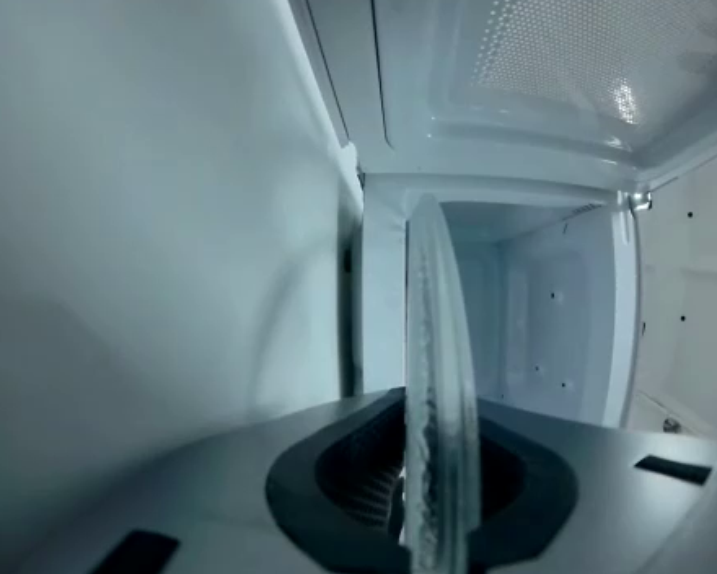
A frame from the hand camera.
- Is the surface at (369,194) in excess of 0.2 metres from the lens?
= no
- Need the closer of the surface at (533,64) and the surface at (364,286) to the camera.
= surface at (533,64)
- Judging from the image, how far is the surface at (509,110) from the surface at (533,64)? Use metres.
= 0.027
- Which is the closer of the two, the surface at (571,318) or the surface at (509,110)?
= surface at (509,110)
- Checking: how far is the surface at (589,100) from my camera right now? Use metres.
= 0.062
- Looking at this photo, what's the depth of the surface at (545,108)? Use metres.
= 0.076
- how far away is the surface at (589,100) from the surface at (369,194)
Use metres.
= 0.138
